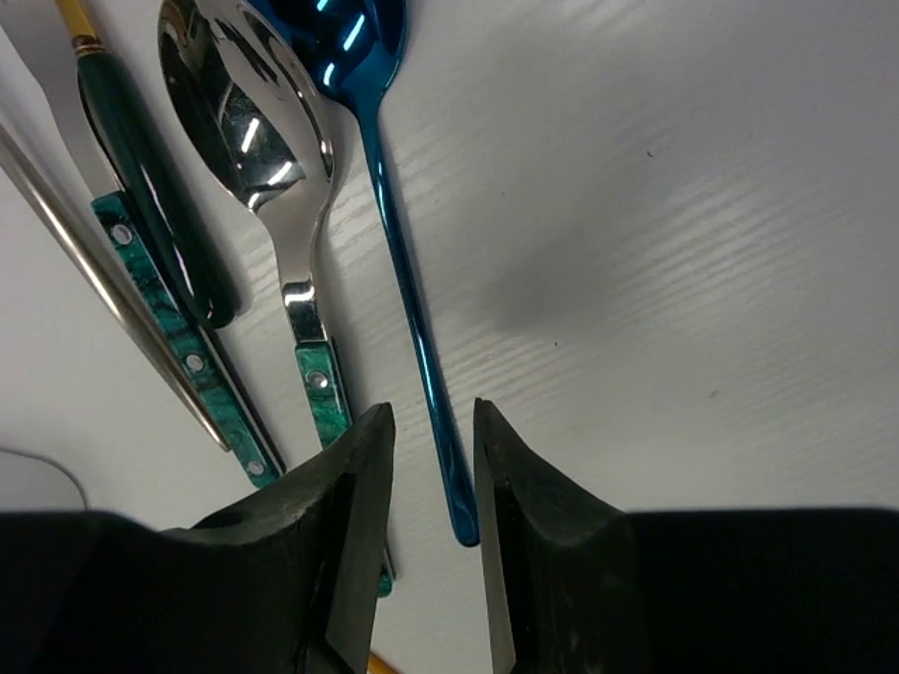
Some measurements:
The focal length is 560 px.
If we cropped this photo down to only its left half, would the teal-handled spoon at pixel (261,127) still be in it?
yes
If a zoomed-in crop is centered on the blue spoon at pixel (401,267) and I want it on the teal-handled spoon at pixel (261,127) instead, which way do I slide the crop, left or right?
left
